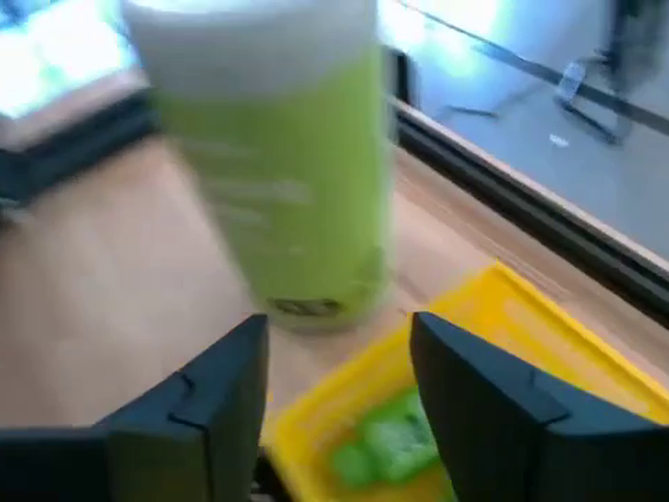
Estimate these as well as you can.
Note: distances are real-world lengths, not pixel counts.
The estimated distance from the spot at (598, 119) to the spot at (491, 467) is seventy-three inches.
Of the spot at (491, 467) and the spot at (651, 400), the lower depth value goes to the spot at (491, 467).
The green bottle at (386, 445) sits eight inches from the camera.
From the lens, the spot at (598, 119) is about sixty-four inches away.
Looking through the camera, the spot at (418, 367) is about four inches away.
